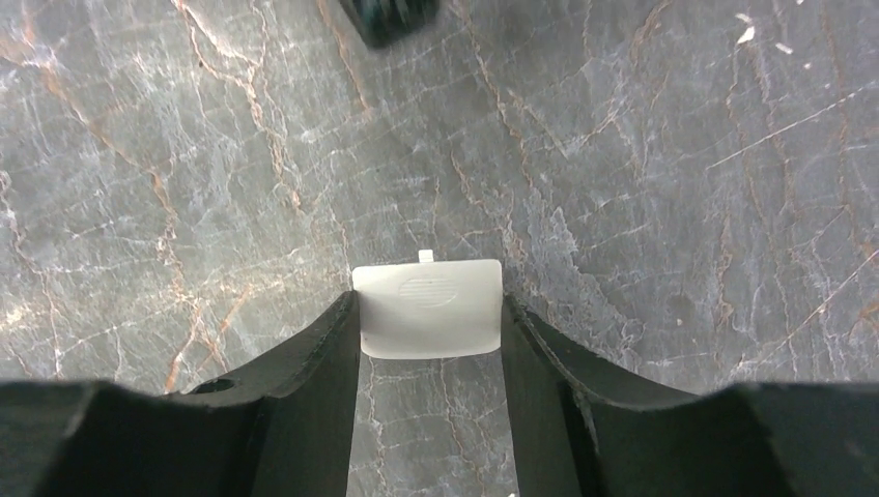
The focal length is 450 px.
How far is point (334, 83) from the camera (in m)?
0.169
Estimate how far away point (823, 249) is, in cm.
19.9
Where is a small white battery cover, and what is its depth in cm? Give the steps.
Location: (427, 309)
Edges: (426, 249), (430, 358)
Span in the image = sqrt((430 - 426)^2 + (358 - 249)^2) = 109 px
True span ≈ 3.7 cm
Distance = focal length * true span / span in the image = 450 * 3.7 / 109 = 15.3 cm
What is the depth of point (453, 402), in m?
0.194
